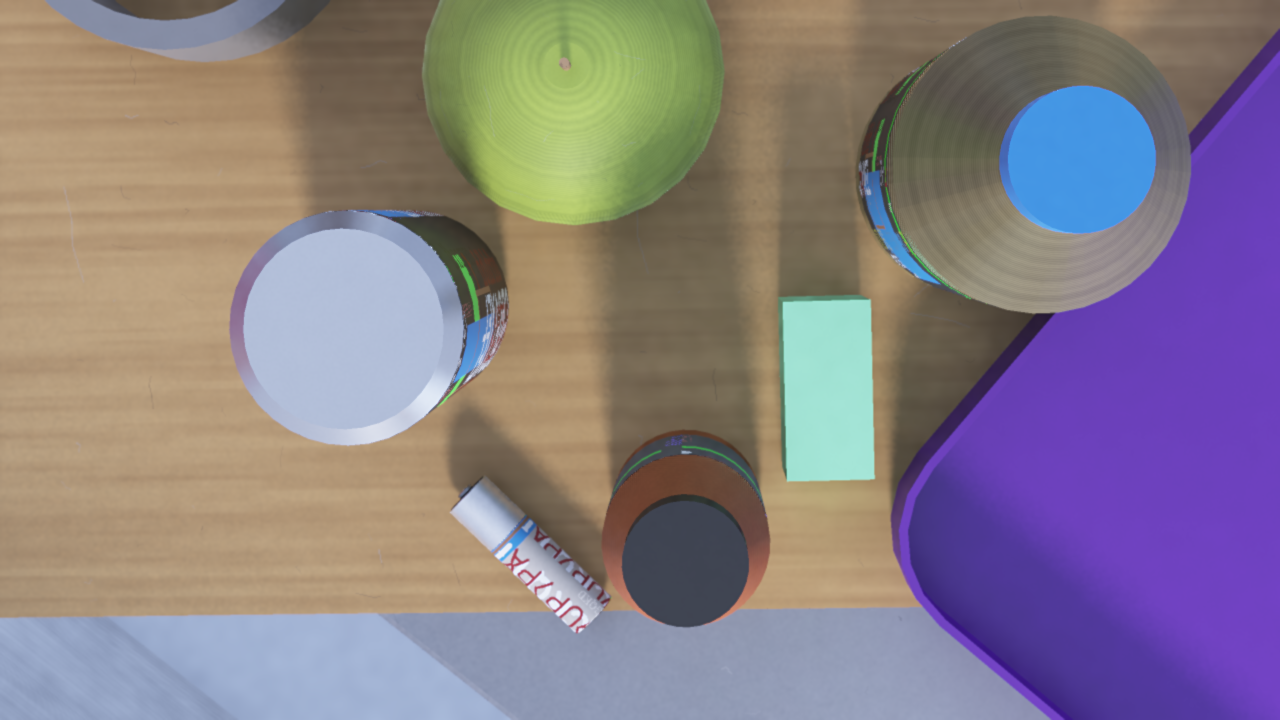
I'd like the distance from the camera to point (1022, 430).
63.4 centimetres
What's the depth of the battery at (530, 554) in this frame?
62.8 centimetres
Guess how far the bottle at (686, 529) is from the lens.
53.0 centimetres
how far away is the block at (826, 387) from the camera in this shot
60.2 centimetres
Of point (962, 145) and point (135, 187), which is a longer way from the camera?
Point (135, 187)
